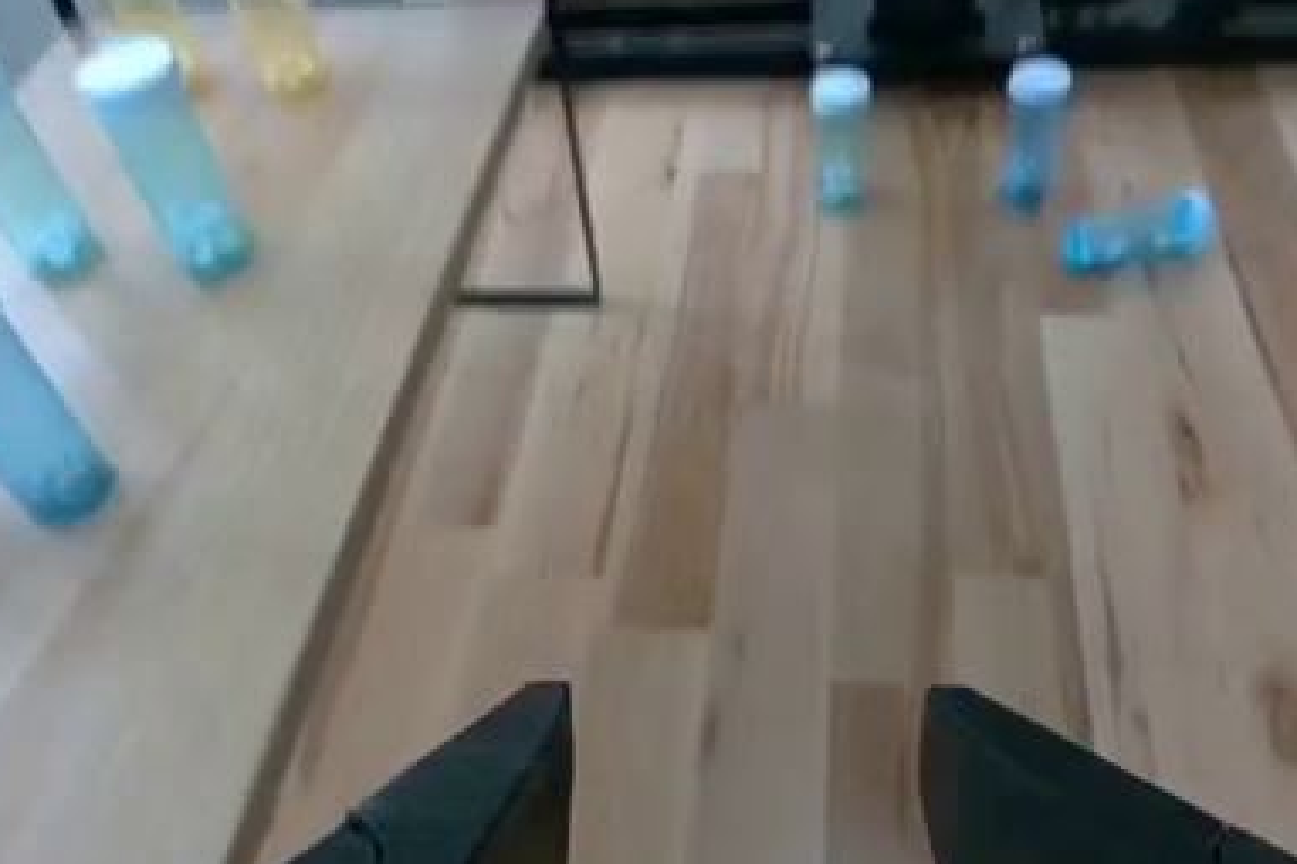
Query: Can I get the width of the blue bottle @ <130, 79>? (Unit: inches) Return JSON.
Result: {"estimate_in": 0.9}
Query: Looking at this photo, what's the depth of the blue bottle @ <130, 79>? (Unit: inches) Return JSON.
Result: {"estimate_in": 11.0}
